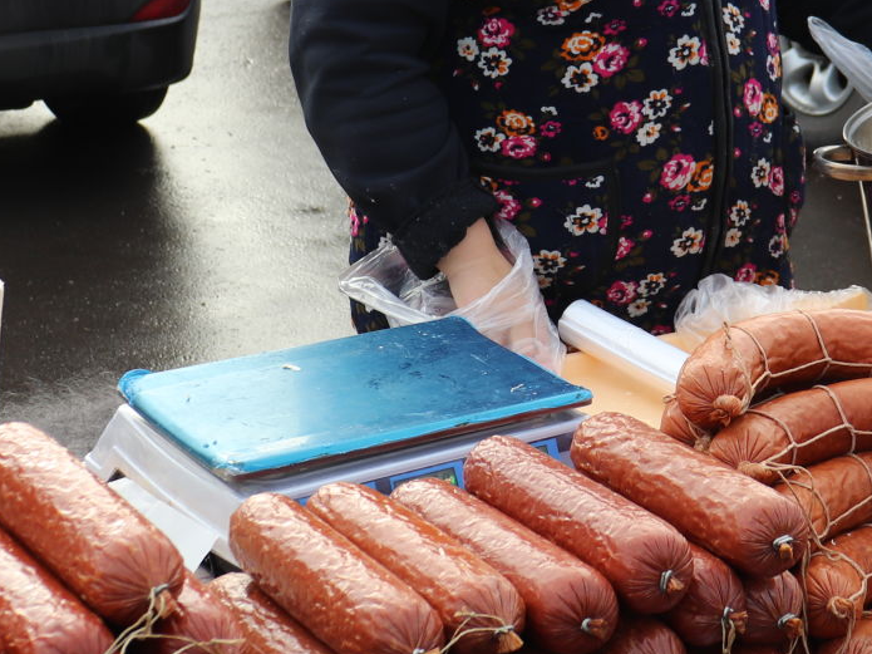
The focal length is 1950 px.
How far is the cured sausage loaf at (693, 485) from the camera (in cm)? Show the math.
Opposite edges: (584, 420), (804, 558)
Actual size ≈ 21.7 cm
Size in pixels = sqrt((804 - 584)^2 + (558 - 420)^2) = 260 px
Distance = focal length * actual size / size in pixels = 1950 * 21.7 / 260 = 162.8 cm
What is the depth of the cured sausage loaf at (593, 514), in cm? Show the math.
Opposite edges: (480, 442), (685, 593)
Actual size ≈ 21.2 cm
Size in pixels = sqrt((685 - 480)^2 + (593 - 442)^2) = 255 px
Distance = focal length * actual size / size in pixels = 1950 * 21.2 / 255 = 162.1 cm
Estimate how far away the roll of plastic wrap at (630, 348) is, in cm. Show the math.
Opposite edges: (562, 315), (679, 373)
Actual size ≈ 15.8 cm
Size in pixels = sqrt((679 - 562)^2 + (373 - 315)^2) = 131 px
Distance = focal length * actual size / size in pixels = 1950 * 15.8 / 131 = 235.2 cm
